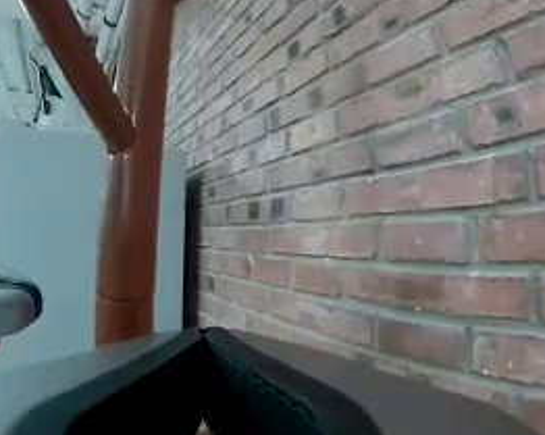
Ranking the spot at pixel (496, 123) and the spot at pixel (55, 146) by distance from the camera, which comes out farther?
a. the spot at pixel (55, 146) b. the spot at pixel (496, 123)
a
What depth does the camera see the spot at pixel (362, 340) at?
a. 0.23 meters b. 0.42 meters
b
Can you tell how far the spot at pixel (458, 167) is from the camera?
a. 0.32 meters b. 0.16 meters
a
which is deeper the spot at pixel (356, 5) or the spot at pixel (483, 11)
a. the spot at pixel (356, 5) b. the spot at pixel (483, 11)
a
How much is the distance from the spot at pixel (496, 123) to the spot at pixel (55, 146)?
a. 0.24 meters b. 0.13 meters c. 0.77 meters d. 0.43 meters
c
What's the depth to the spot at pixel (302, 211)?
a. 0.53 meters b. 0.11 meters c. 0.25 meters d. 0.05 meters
a
